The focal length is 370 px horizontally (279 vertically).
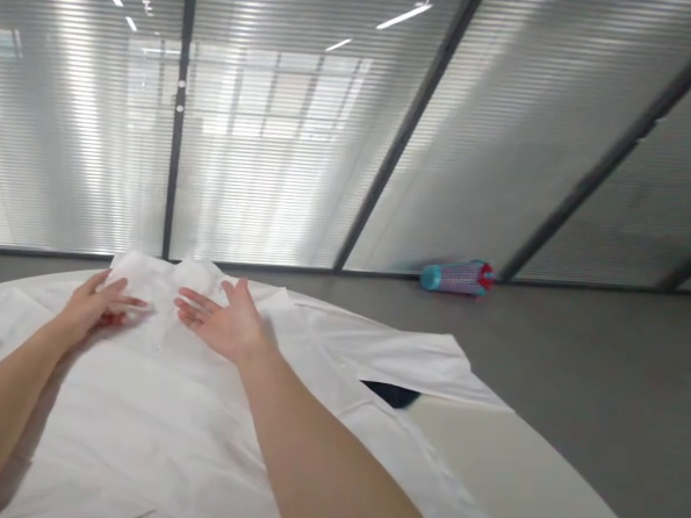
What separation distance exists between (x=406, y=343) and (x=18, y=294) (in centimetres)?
53.1

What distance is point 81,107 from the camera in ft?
9.927

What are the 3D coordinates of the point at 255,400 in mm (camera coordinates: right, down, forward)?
(-76, 180, 342)

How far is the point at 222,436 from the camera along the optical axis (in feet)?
0.984

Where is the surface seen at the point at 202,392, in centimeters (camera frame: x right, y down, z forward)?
(-13.2, 17.9, 34.2)

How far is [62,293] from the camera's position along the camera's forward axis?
414mm

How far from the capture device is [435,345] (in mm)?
565

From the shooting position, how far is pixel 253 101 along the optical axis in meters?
6.669

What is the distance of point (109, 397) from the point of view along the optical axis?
0.290m

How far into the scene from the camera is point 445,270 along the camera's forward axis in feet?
8.696

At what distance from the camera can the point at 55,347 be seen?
29.3 centimetres

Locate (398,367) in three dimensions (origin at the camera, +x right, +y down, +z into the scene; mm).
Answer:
(60, 172, 492)

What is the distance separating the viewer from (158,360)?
36.3 cm
